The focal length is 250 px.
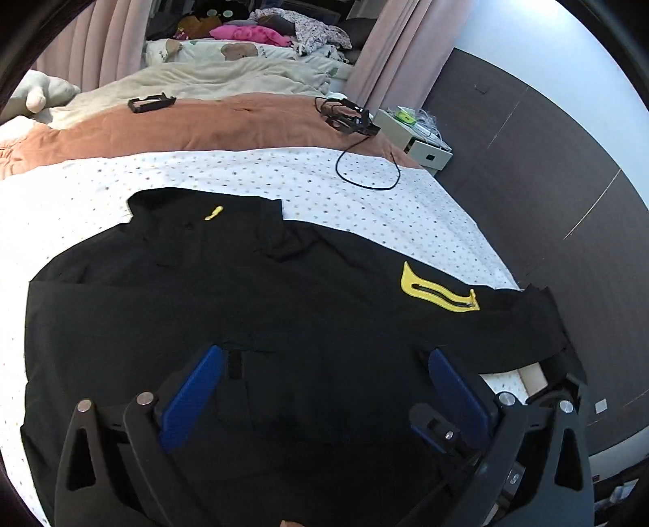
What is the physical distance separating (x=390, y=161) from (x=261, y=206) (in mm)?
454

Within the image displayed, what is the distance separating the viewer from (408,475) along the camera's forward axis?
0.19 m

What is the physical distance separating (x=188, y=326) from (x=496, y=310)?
1.548 feet

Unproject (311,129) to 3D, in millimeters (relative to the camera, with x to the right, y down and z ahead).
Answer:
(-25, -336, 503)

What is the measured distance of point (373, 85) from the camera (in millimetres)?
1101

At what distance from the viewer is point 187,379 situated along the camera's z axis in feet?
0.25

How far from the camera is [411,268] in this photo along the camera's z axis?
40.1 centimetres

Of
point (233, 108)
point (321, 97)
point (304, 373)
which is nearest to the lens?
point (304, 373)

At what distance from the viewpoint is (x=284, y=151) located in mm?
487

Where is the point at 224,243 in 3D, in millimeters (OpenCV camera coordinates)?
(-128, -42, 309)

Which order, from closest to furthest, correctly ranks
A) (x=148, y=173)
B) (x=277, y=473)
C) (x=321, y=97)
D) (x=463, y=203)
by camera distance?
(x=277, y=473), (x=148, y=173), (x=321, y=97), (x=463, y=203)

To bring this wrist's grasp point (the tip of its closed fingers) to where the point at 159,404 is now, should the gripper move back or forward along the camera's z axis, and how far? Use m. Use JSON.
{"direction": "back", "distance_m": 0.070}

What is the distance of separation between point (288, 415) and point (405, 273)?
0.28m

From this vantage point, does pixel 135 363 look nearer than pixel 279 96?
Yes

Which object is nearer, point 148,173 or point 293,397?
point 293,397

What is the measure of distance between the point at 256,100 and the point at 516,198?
1294 mm

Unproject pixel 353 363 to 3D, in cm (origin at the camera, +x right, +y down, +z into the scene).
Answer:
(3.3, 9.4, 25.5)

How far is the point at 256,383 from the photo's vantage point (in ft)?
0.71

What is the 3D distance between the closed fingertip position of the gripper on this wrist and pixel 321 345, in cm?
13.5

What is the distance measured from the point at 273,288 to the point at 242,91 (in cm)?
59.0

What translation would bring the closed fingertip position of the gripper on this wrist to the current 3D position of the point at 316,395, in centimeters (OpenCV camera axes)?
(-0.5, 8.2, 9.4)

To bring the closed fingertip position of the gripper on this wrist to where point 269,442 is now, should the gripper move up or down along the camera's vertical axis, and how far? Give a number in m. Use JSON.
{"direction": "down", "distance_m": 0.117}

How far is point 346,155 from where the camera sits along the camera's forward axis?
0.56m

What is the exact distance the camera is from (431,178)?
0.71 meters

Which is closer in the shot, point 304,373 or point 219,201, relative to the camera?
point 304,373

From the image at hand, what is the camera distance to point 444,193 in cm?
68.4

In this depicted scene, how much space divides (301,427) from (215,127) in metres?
0.51
